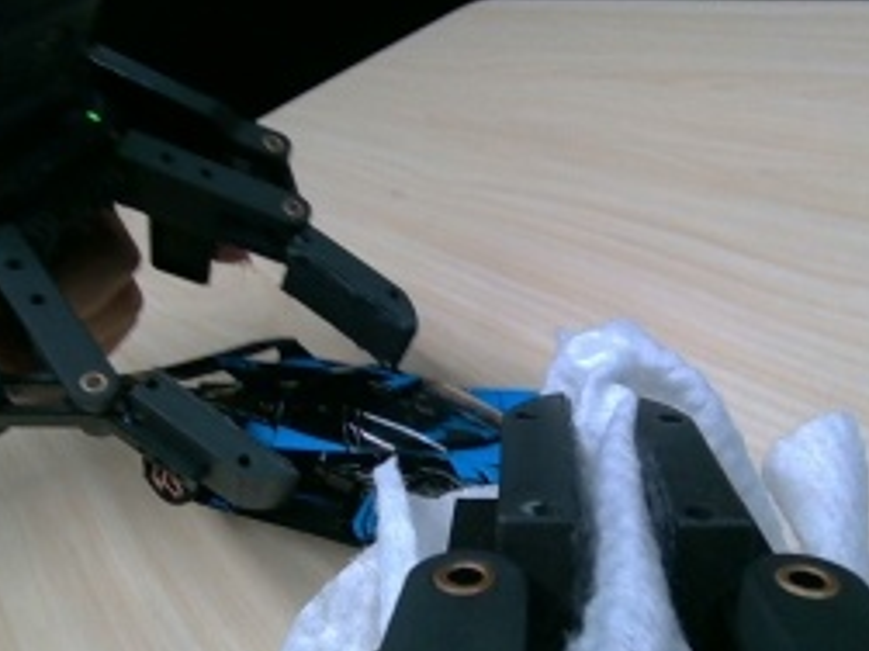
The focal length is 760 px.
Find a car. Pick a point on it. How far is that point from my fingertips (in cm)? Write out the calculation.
Where the fingertips would meet: pixel (574, 445), depth ≈ 11.2 cm
Car: pixel (341, 413), depth ≈ 20.6 cm
Ahead = object depth - fingertip depth = 20.6 - 11.2 = 9.4 cm
Right of the fingertips ≈ -5.6 cm
Down from the fingertips ≈ -0.3 cm
Straight-line distance = √(ahead² + right² + down²) = √(9.4² + (-5.6)² + (-0.3)²) = 10.9 cm
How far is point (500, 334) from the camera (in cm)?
27.8
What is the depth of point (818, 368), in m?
0.223
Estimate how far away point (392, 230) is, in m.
0.362
